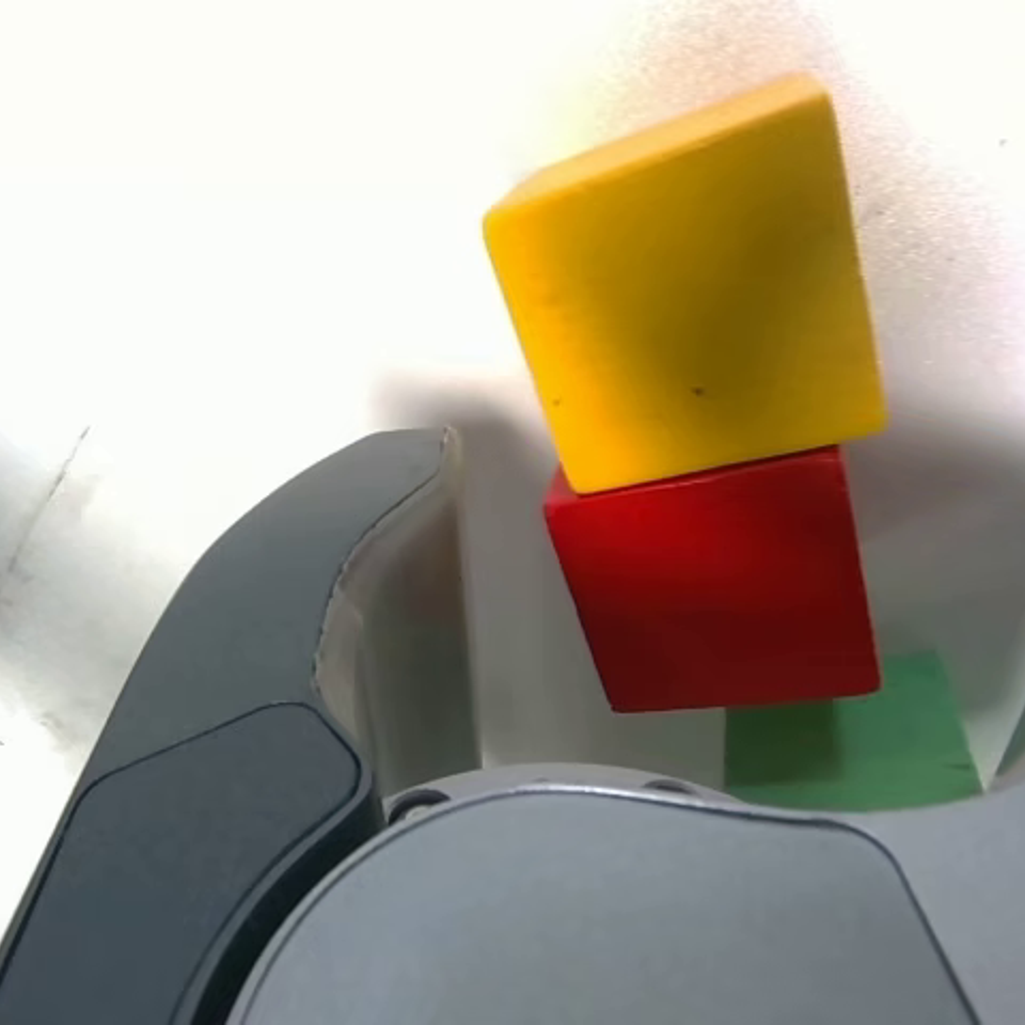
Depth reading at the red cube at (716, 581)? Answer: 117 millimeters
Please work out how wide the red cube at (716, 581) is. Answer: 40 millimeters
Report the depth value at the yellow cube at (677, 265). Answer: 98 millimeters
